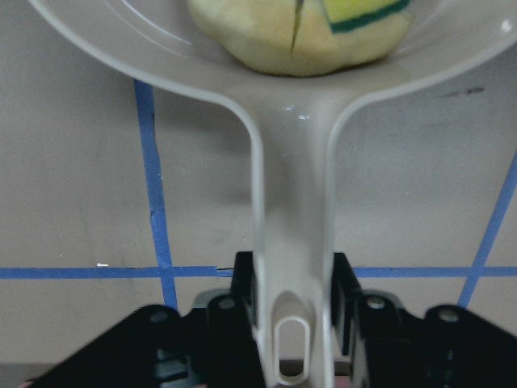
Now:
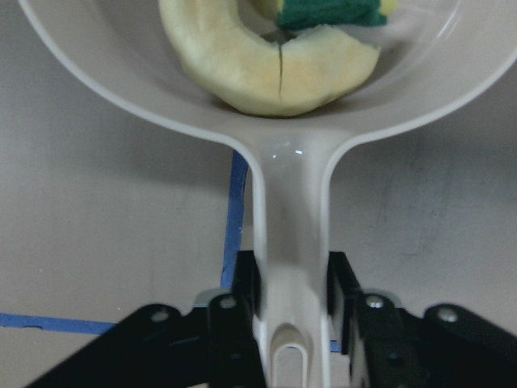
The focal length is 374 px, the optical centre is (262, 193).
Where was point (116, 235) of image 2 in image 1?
[41, 190]
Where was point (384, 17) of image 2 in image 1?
out of view
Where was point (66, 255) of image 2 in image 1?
out of view
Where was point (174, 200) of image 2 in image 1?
[90, 152]
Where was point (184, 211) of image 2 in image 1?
[102, 161]
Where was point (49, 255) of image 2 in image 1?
out of view
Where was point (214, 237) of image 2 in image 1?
[137, 184]
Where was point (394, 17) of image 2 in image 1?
out of view
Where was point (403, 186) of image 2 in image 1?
hidden
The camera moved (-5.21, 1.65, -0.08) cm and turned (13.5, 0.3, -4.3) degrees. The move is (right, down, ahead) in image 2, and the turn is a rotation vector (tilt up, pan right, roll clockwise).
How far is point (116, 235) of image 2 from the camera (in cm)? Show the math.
Match in image 1: (41, 190)
Lens distortion: small
With the camera's turn undone = (41, 190) rotated by (-13.5, -0.3, 4.3) degrees = (31, 262)
Disparity in x = 31 - 116 = -85 px
Pixels from centre = 31 - 262 = -231 px
Depth = (focal length * move right - pixels from centre * move ahead) / disparity = (374 * (-5.21) - (-231) * (-0.08)) / (-85) = (-1948.54 - 18.48) / (-85) = -1967.02 / (-85) = 23.1 cm
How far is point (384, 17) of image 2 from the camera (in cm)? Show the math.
Match in image 1: out of view, so can't triangulate
Depth ~ 18.7 cm
